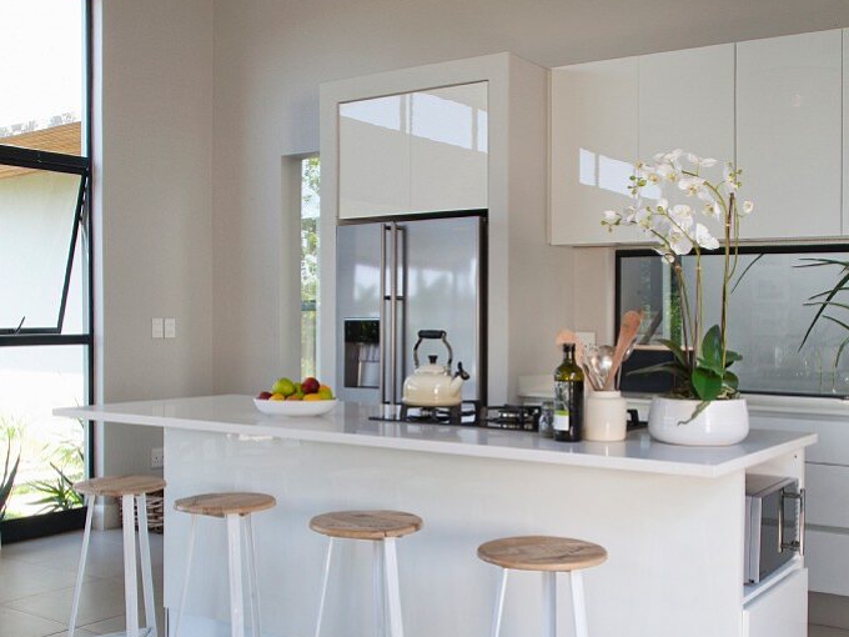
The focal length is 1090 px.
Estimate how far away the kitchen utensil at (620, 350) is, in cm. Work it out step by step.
Opposite edges: (635, 310), (610, 390)
Real size ≈ 23.6 cm
Size in the image = √((635 − 610)² + (390 − 310)²) = 84 px
Depth = focal length × real size / size in the image = 1090 × 23.6 / 84 = 306.2 cm
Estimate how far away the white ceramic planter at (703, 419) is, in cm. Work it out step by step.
Opposite edges: (648, 422), (749, 422)
Real size ≈ 28.3 cm
Size in the image = 749 − 648 = 101 px
Depth = focal length × real size / size in the image = 1090 × 28.3 / 101 = 305.4 cm
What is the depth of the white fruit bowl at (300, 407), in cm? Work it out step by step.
Opposite edges: (253, 403), (337, 404)
Real size ≈ 29.3 cm
Size in the image = √((337 − 253)² + (404 − 403)²) = 84 px
Depth = focal length × real size / size in the image = 1090 × 29.3 / 84 = 380.2 cm
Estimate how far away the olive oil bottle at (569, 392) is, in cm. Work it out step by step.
Opposite edges: (571, 342), (566, 442)
Real size ≈ 28.3 cm
Size in the image = √((571 − 566)² + (442 − 342)²) = 100 px
Depth = focal length × real size / size in the image = 1090 × 28.3 / 100 = 308.5 cm
